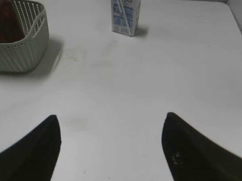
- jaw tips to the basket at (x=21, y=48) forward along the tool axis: 260 millimetres
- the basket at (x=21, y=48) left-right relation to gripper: left
